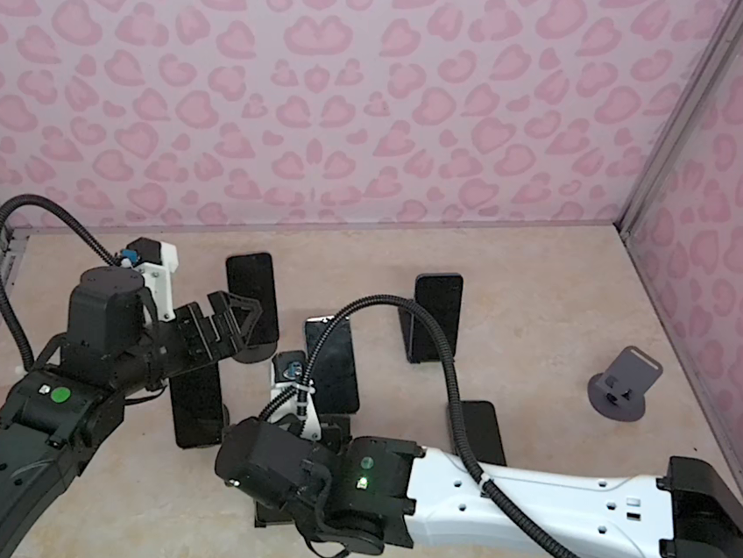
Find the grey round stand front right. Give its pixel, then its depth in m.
(619, 393), 0.957 m
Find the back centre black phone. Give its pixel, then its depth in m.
(251, 274), 0.972 m
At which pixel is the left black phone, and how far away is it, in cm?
(196, 400), 90.9 cm
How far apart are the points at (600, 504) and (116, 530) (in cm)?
63.4
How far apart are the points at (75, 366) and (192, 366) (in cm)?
13.3
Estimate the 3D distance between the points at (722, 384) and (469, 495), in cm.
78.6
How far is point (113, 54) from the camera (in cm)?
99.6
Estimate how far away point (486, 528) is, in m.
0.48
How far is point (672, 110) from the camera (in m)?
1.08
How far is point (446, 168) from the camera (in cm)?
117.4
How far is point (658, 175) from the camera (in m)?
1.16
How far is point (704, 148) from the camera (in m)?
1.06
